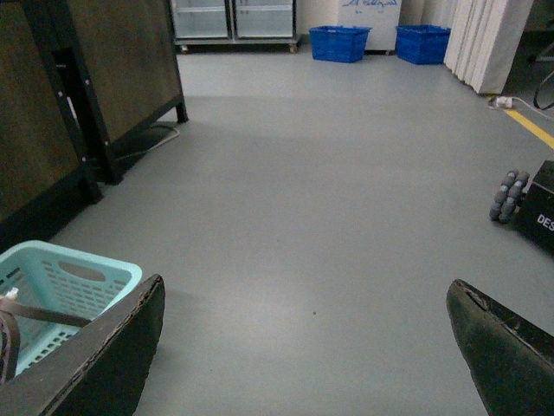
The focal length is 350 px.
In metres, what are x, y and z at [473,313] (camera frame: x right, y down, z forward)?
(0.050, 0.026, 0.086)

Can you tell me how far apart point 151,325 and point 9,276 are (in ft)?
2.228

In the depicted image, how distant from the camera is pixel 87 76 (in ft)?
3.397

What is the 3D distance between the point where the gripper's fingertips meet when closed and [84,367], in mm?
57

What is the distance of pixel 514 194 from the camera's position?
0.976 m

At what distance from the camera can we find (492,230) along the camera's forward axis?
0.956m

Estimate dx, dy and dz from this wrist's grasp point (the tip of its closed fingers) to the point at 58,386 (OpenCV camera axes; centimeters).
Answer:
(-4.6, 0.8, -4.0)

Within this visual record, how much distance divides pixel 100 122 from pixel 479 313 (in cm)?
123.4

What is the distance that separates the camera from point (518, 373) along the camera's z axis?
0.241 feet

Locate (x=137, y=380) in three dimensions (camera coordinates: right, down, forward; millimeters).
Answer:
(-34, 41, 84)

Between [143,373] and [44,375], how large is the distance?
0.028m

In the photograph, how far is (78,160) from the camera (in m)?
1.034

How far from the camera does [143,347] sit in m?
0.085

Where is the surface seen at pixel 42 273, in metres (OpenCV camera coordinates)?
(-0.437, 0.115, 0.636)

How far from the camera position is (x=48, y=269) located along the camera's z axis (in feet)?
2.074

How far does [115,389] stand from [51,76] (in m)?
1.100

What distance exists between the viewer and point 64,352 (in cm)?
6.8

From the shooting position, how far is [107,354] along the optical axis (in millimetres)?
71

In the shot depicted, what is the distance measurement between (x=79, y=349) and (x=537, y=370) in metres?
0.092
